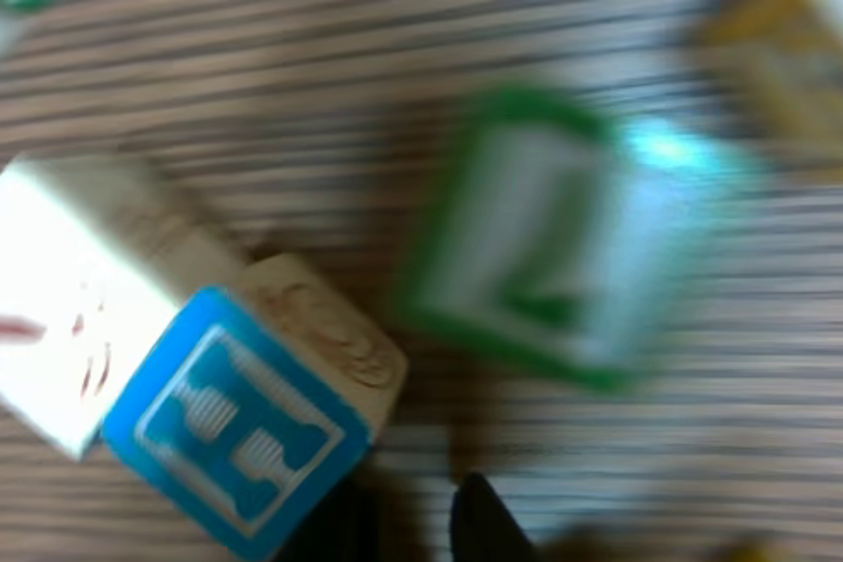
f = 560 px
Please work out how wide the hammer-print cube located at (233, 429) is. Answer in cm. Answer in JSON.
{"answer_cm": 3.2}

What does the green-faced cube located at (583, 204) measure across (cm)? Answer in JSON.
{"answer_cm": 4.2}

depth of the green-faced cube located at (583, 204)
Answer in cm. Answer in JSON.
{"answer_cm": 9.0}

